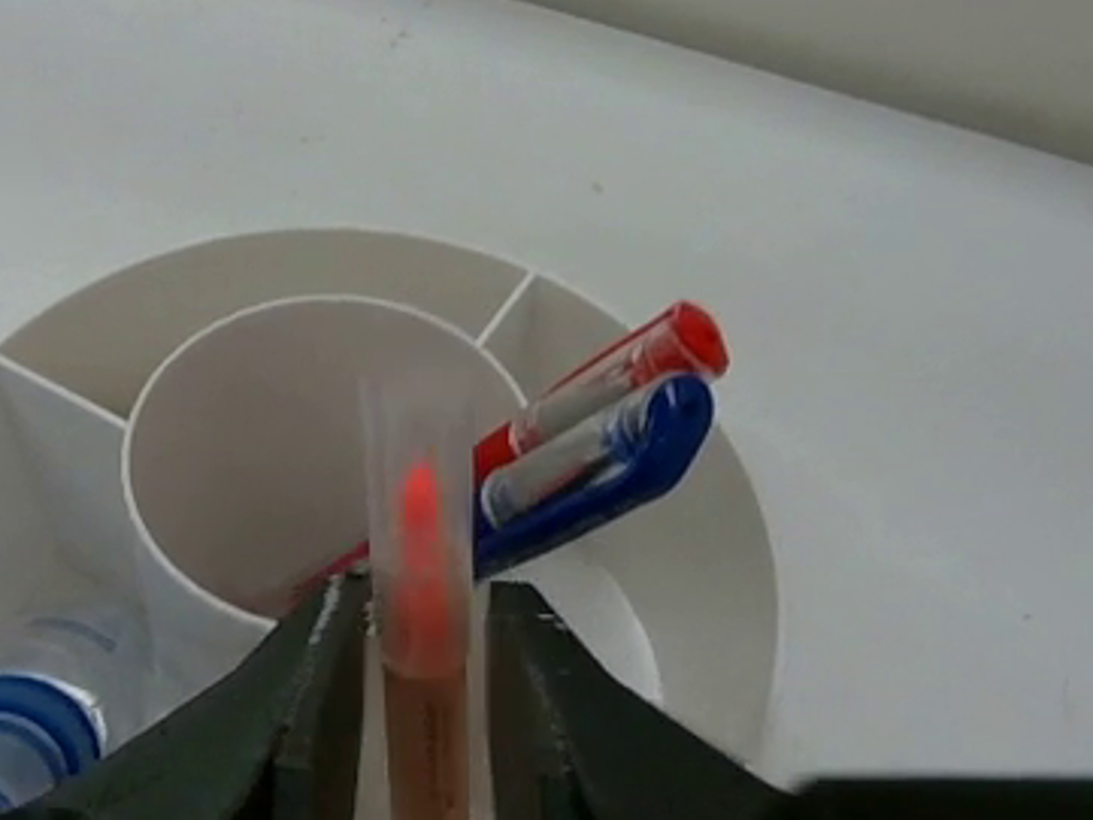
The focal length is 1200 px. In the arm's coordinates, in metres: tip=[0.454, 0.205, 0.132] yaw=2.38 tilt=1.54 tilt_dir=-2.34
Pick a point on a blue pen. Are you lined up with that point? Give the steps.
Blue pen: at (597, 446)
Spot straight below the gripper: (419, 606)
Offset right in the picture ≈ 0.019 m
Offset up in the picture ≈ 0.010 m
Picture right, in the arm's axes = (cos(yaw), sin(yaw)) = (cos(2.38), sin(2.38)) = (-0.724, 0.690)
Picture up, in the arm's axes = (-sin(yaw), cos(yaw)) = (-0.690, -0.724)
Move = offset right × picture right + offset up × picture up = 0.019 × (-0.724, 0.690) + 0.010 × (-0.690, -0.724) = (-0.021, 0.006) m
Goal = tip + move = (0.454, 0.205) + (-0.021, 0.006) = (0.433, 0.211) m
Length of the move = √((-0.021)² + 0.006²) = 0.022 m
Lined up (within 0.02 m)? 0.022 ≥ 0.02, so no
